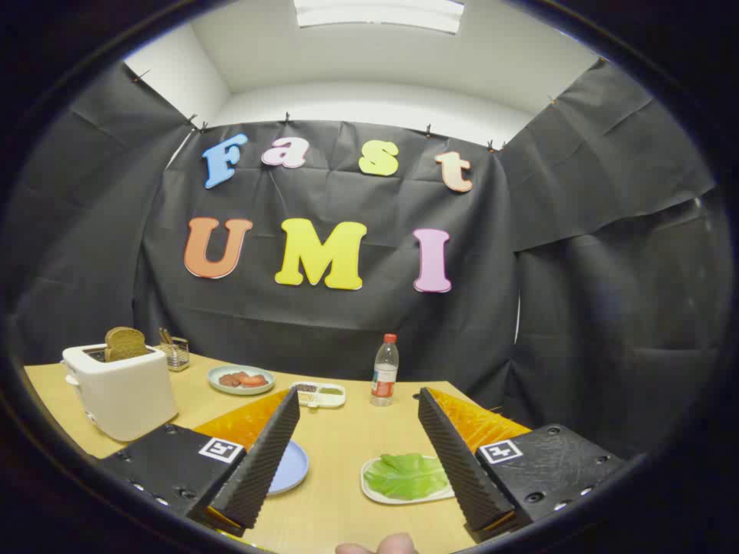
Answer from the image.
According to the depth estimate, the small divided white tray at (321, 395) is 585 mm from the camera.
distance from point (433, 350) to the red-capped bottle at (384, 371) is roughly 477 mm
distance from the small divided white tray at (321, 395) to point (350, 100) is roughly 1727 mm
